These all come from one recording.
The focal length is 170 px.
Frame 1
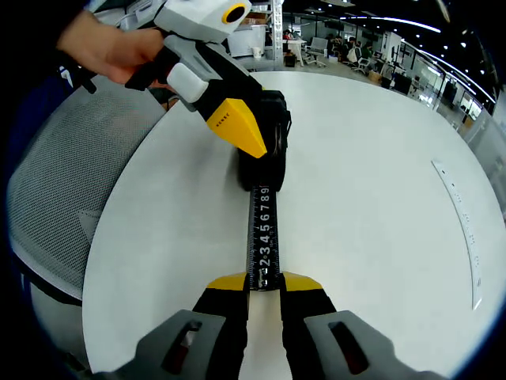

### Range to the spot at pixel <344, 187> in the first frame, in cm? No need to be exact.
17

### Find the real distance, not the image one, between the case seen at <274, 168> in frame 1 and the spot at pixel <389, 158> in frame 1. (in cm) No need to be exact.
19

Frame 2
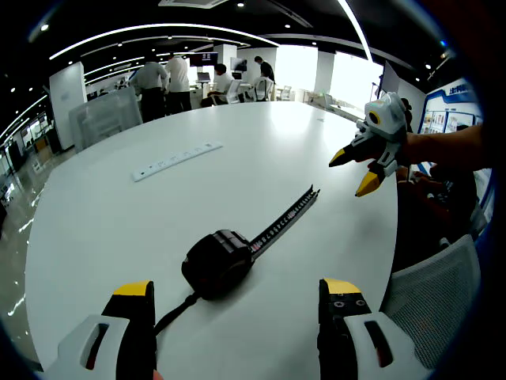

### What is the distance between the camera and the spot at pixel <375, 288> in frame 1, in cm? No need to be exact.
11

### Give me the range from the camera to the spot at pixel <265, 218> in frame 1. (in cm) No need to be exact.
13

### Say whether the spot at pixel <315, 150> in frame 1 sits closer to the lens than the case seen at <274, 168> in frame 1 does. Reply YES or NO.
NO.

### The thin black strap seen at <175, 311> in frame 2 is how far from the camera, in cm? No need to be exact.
17

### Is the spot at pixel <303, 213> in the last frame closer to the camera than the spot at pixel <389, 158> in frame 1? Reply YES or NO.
NO.

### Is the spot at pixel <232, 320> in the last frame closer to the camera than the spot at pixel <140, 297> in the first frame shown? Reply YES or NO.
NO.

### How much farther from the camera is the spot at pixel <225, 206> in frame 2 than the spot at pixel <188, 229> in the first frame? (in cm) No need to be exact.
16

